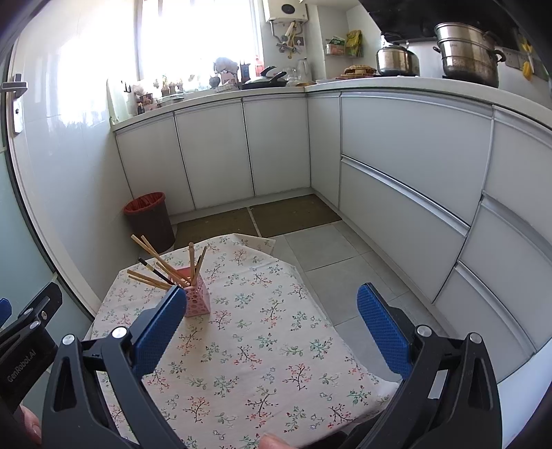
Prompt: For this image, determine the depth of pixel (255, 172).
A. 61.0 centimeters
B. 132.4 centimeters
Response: B

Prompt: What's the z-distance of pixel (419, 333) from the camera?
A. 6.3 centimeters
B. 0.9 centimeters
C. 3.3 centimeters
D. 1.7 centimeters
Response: A

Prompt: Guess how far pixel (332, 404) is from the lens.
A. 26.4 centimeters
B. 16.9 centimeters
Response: A

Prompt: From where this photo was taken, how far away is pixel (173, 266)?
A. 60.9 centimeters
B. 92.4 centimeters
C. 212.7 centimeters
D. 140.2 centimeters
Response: A

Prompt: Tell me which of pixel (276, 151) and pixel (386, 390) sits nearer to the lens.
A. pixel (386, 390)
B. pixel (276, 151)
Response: A

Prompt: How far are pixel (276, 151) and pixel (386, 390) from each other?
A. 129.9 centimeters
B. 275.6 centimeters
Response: A

